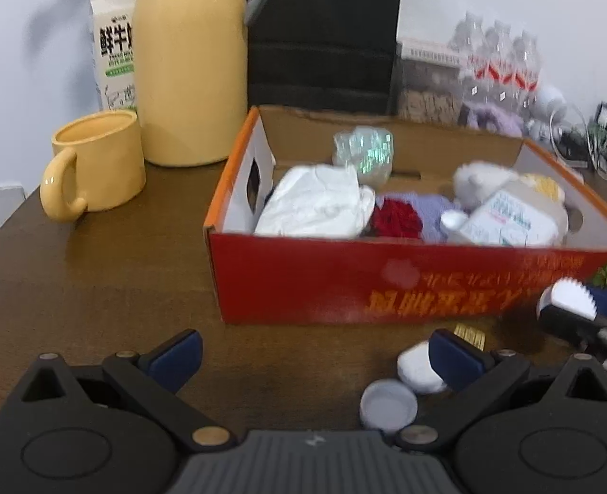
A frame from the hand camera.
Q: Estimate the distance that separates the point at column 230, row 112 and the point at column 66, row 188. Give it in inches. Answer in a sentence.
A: The vector from the point at column 230, row 112 to the point at column 66, row 188 has a length of 8.1 in.
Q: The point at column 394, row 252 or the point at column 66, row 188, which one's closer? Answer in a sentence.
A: For the point at column 66, row 188 versus the point at column 394, row 252, closer to the camera is the point at column 394, row 252.
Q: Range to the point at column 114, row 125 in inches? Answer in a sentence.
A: The camera's distance to the point at column 114, row 125 comes out to 13.4 in.
